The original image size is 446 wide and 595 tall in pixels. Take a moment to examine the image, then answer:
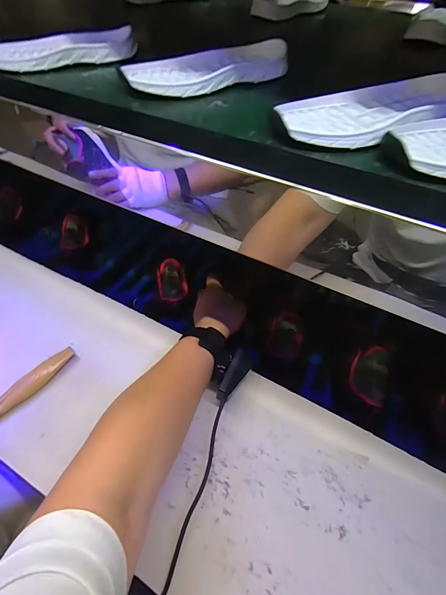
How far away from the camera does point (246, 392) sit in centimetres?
44.1

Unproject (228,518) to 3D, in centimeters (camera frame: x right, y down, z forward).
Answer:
(0.6, 25.5, 35.3)

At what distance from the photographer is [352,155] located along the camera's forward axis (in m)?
0.265

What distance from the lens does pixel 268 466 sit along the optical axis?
1.271 feet

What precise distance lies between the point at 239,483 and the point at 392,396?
0.305 m

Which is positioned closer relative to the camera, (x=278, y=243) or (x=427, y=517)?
(x=427, y=517)

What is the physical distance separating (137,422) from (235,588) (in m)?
0.217

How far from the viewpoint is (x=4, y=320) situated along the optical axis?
53.6 centimetres

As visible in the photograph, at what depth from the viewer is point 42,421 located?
1.383ft

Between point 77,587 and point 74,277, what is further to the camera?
point 74,277

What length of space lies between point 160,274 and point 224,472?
354 mm

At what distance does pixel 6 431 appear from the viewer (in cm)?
40.5

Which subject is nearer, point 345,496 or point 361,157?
point 361,157

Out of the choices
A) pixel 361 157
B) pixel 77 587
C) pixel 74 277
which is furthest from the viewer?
pixel 74 277

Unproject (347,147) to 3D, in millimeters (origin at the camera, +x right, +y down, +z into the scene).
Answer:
(108, -130, 265)

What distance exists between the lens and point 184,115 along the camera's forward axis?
12.19 inches

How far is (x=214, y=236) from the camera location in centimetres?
69.1

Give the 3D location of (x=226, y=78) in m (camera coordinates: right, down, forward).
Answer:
(0.004, -0.245, 0.342)

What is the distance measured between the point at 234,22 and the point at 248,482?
0.995m

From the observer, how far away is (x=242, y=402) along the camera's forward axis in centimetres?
43.1

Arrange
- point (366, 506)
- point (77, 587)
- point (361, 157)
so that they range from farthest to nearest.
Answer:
point (366, 506), point (361, 157), point (77, 587)

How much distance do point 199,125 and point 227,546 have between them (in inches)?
17.60

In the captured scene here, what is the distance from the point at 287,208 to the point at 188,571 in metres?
0.475
